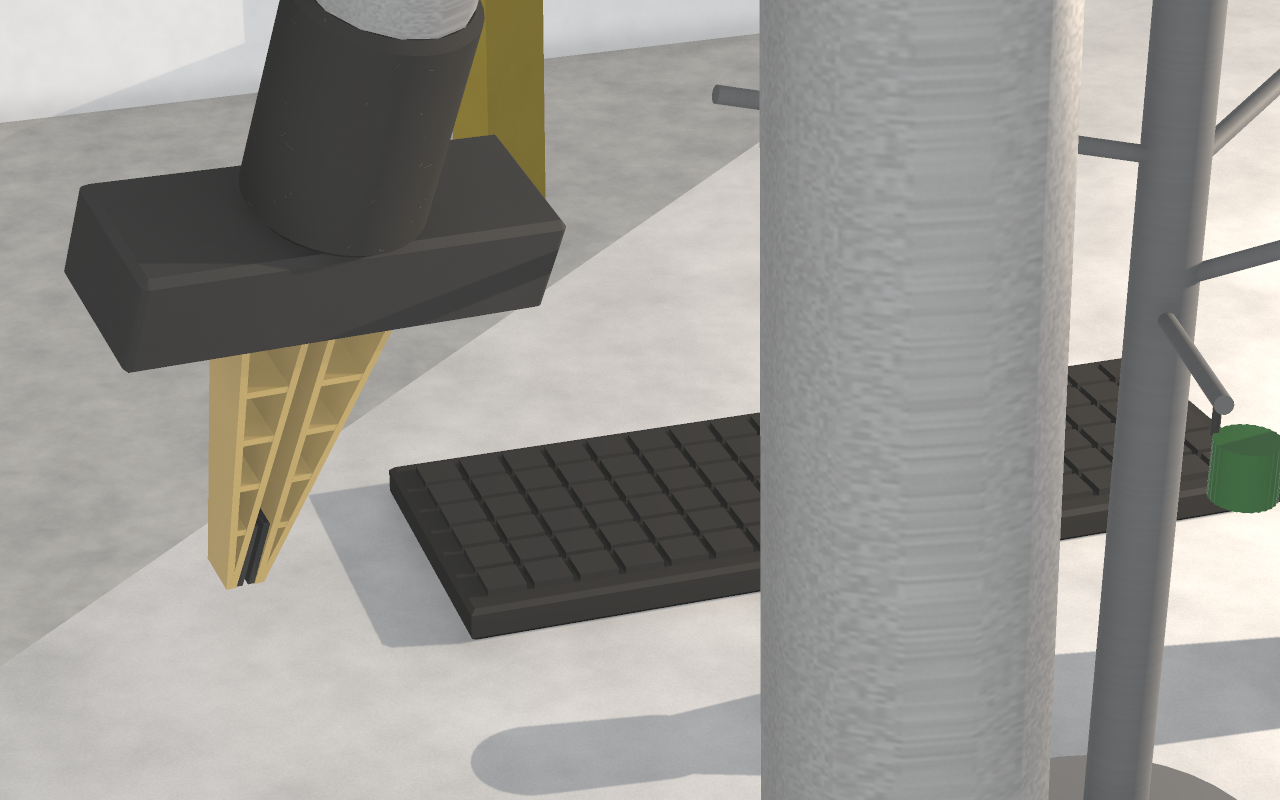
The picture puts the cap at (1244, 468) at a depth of 75.5cm.
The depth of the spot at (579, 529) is 113.7cm.
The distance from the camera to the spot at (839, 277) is 42.2cm.
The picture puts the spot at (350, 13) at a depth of 75.2cm.
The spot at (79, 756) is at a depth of 101.4cm.
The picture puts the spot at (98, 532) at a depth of 249.5cm.
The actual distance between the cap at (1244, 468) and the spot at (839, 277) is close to 36.0cm.
